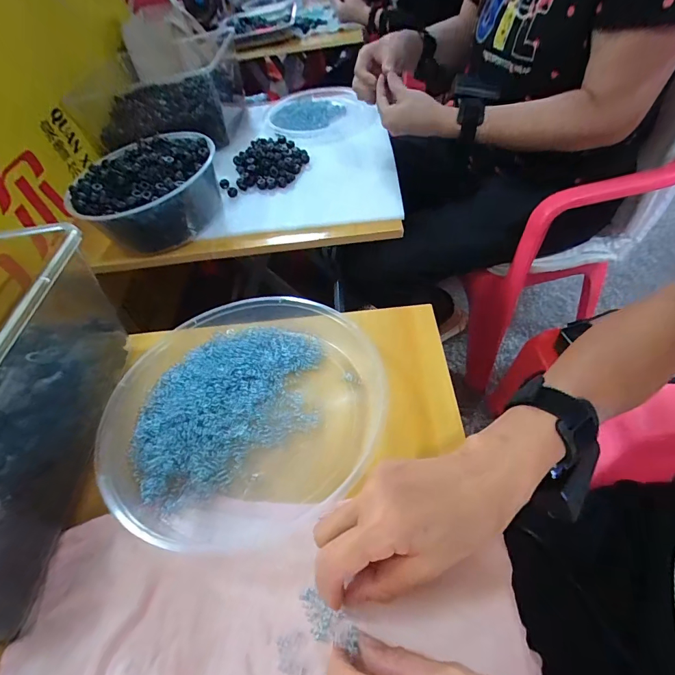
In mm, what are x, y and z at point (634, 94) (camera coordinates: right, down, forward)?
(368, -301, 475)

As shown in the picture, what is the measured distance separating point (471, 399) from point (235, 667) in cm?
73.7

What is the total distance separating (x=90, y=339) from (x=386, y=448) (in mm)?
279

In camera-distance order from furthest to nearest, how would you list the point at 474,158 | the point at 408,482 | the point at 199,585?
the point at 474,158, the point at 199,585, the point at 408,482

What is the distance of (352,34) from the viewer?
42.42 inches

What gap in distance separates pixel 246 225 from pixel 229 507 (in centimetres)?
49.9

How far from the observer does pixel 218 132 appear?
0.757m

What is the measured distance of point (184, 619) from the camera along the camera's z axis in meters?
0.255

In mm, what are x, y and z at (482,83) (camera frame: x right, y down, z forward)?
(218, -382, 574)

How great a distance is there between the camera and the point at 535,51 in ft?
1.682

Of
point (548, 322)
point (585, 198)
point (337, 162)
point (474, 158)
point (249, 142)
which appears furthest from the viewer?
point (548, 322)

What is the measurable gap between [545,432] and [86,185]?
2.182ft

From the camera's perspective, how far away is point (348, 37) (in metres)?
1.096

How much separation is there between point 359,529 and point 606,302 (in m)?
1.150

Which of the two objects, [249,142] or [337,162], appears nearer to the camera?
[337,162]

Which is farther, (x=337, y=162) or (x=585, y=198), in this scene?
(x=337, y=162)

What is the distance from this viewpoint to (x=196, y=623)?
0.832 ft

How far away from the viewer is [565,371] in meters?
0.295

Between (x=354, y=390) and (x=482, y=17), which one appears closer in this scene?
(x=354, y=390)

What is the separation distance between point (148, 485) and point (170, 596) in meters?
0.078

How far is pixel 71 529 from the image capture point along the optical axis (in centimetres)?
29.6

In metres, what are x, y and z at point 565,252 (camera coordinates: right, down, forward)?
(0.415, -0.155, 0.695)

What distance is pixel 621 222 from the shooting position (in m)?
0.669
